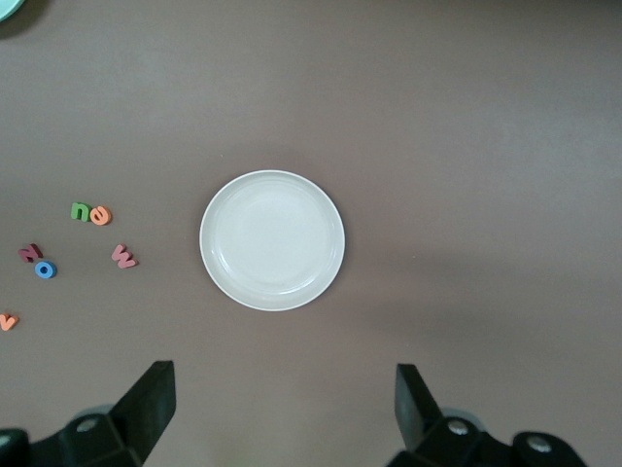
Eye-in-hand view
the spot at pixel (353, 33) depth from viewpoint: 485 mm
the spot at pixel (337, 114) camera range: 506 mm
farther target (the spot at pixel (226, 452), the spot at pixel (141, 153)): the spot at pixel (226, 452)
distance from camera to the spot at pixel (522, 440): 98 mm
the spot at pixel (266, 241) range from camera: 536 mm
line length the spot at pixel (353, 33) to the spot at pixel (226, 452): 663 mm
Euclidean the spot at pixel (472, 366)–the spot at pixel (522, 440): 540 mm
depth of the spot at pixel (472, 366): 580 mm
